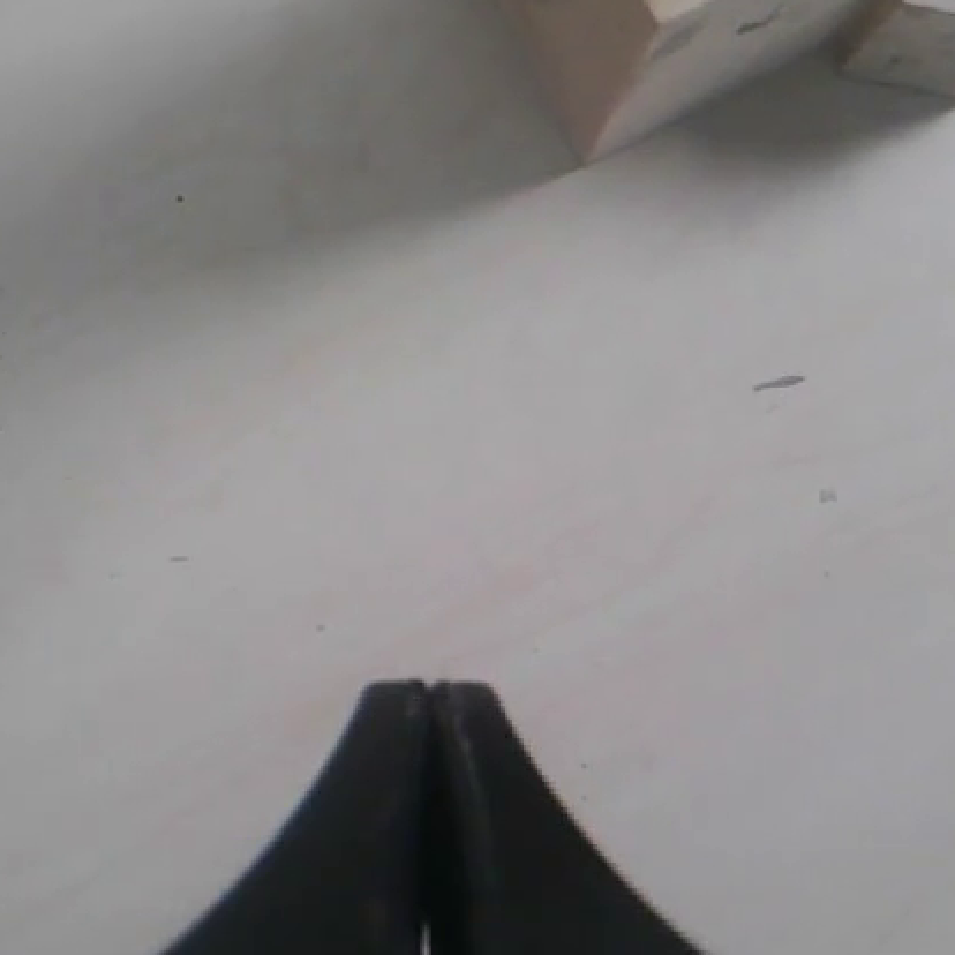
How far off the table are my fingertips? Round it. ~0.17 metres
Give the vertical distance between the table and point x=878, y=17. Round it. ~0.03 metres
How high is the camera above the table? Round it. ~0.29 metres
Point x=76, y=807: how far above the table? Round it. ~0.00 metres
